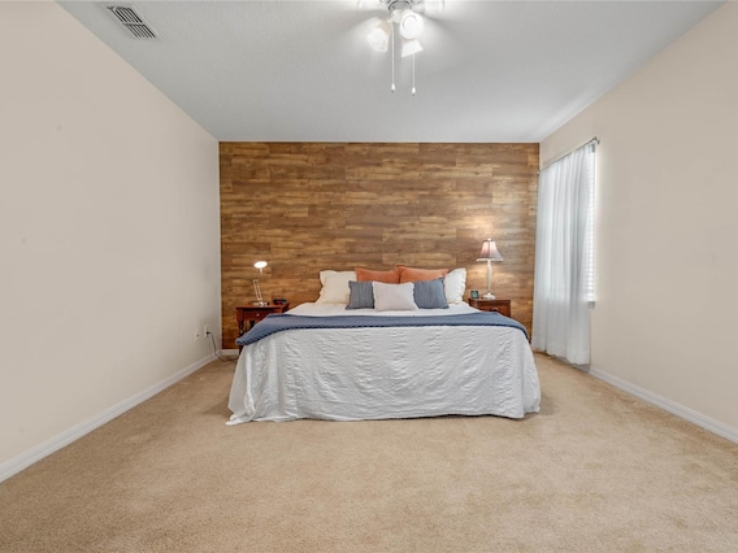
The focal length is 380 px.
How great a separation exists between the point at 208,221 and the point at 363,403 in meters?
2.95

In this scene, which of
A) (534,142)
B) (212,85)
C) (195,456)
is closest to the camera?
(195,456)

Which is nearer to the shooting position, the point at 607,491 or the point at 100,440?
the point at 607,491

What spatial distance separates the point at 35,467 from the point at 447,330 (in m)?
2.45

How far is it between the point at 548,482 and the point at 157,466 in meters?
1.98

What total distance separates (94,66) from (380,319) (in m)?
2.59

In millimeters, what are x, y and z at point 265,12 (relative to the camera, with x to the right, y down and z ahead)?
(-626, -1613, 2337)

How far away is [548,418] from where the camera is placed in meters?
2.55

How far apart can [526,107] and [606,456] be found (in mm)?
3096

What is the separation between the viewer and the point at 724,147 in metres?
2.23

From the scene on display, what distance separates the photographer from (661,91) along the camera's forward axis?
2.71m

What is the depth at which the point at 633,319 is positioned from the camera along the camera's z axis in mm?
2999

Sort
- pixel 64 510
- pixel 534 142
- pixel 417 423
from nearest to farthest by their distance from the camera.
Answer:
pixel 64 510 → pixel 417 423 → pixel 534 142

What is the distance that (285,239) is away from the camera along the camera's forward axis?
472 centimetres

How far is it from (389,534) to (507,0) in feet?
9.17

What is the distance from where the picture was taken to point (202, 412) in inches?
111

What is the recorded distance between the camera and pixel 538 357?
420 centimetres

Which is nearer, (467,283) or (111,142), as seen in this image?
(111,142)

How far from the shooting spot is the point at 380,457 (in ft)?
6.82

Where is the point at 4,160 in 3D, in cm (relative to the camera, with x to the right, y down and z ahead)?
(-184, -59, 199)

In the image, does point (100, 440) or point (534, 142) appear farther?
point (534, 142)

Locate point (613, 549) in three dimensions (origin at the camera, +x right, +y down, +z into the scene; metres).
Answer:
(0.89, 0.99, 1.34)

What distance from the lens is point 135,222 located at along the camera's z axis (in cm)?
305
